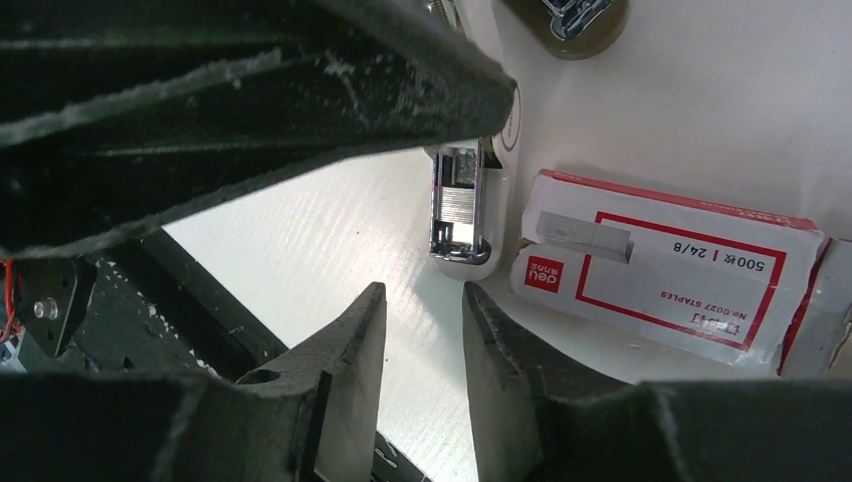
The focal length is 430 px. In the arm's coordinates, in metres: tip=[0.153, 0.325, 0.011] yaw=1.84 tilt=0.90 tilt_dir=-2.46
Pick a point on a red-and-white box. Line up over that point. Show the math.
Red-and-white box: at (681, 268)
Going straight down, the gripper lands at: (435, 286)
Error right in the image ≈ 0.077 m
Error up in the image ≈ 0.014 m
Image right, in the arm's axes = (cos(yaw), sin(yaw)) = (cos(1.84), sin(1.84)) = (-0.266, 0.964)
Image up, in the arm's axes = (-sin(yaw), cos(yaw)) = (-0.964, -0.266)
Move = error right × image right + error up × image up = 0.077 × (-0.266, 0.964) + 0.014 × (-0.964, -0.266) = (-0.034, 0.071) m
New position = tip + move = (0.153, 0.325) + (-0.034, 0.071) = (0.119, 0.396) m
Length of the move = √((-0.034)² + 0.071²) = 0.079 m
Lined up before moving (within 0.02 m)? 0.079 ≥ 0.02, so no
